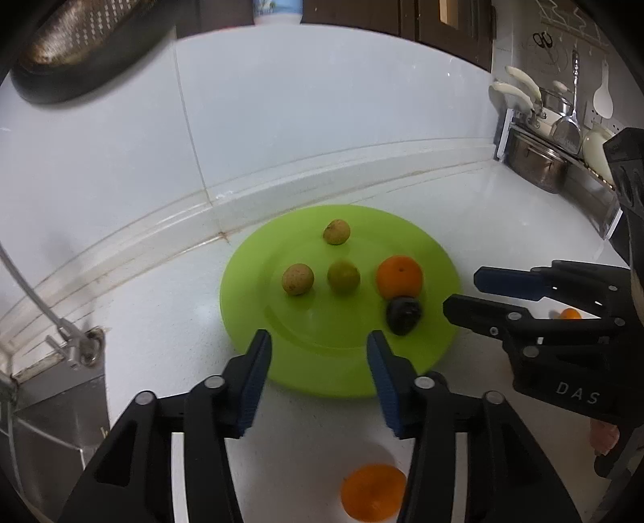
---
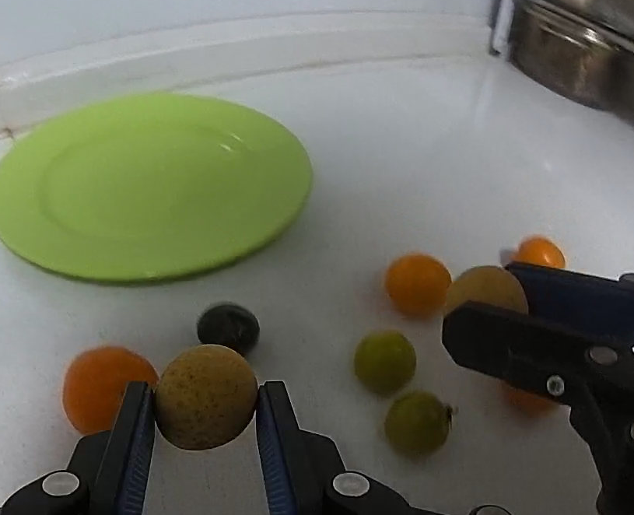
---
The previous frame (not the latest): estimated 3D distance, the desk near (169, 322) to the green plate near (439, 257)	27.5 cm.
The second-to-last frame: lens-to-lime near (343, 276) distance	20.8 cm.
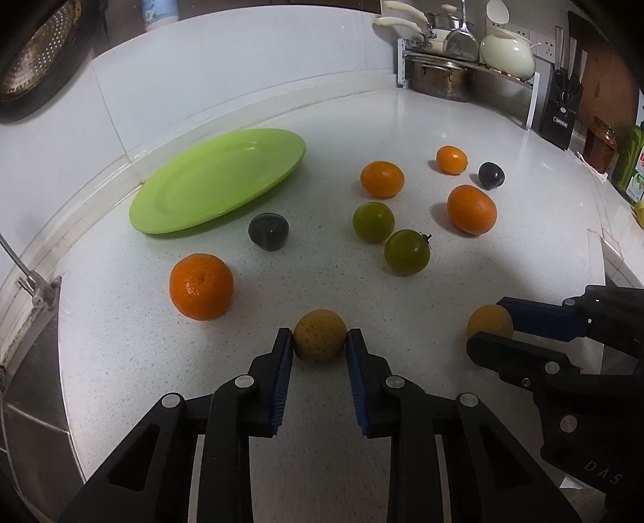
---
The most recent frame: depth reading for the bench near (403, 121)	33.7 cm.
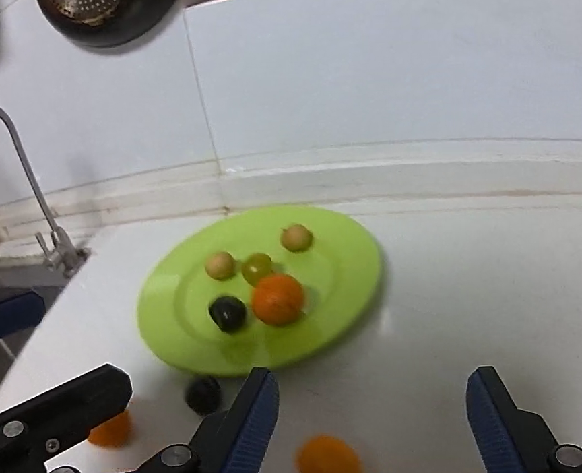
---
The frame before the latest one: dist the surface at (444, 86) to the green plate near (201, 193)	64.7 cm.
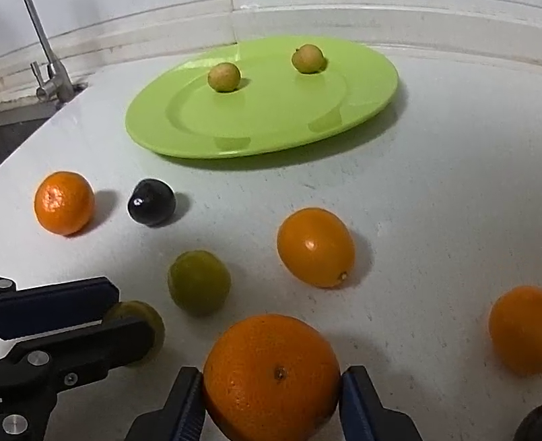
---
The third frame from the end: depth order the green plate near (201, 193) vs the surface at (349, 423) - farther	The green plate near (201, 193).
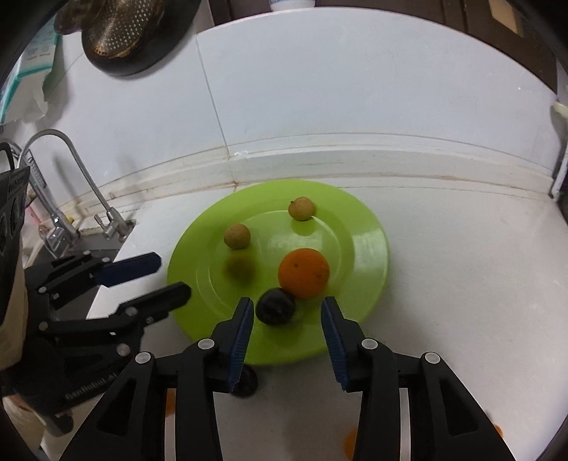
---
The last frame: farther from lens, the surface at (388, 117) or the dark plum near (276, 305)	The surface at (388, 117).
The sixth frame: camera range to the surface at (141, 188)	34.4 cm.
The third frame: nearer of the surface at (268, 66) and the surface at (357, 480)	The surface at (357, 480).
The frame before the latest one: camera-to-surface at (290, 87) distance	33.7 cm.
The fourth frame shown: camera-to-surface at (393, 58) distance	38.0 cm.
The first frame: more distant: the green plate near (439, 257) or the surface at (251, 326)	The green plate near (439, 257).
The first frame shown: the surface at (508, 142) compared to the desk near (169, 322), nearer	The desk near (169, 322).
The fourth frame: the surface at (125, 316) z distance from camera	37.8 cm.
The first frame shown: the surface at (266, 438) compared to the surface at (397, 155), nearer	The surface at (266, 438).
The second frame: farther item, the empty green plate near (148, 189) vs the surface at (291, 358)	The empty green plate near (148, 189).
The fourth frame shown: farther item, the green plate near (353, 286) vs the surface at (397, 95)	The surface at (397, 95).
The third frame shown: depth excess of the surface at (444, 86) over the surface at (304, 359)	33.6 cm.
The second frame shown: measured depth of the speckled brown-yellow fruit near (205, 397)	10.6 cm.
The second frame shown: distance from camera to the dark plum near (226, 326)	20.5 cm.
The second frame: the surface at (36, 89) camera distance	34.2 cm.
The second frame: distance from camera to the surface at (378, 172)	36.3 cm.
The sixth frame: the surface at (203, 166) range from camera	30.8 cm.
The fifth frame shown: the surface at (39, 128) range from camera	40.3 cm.
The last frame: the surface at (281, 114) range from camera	25.4 cm.
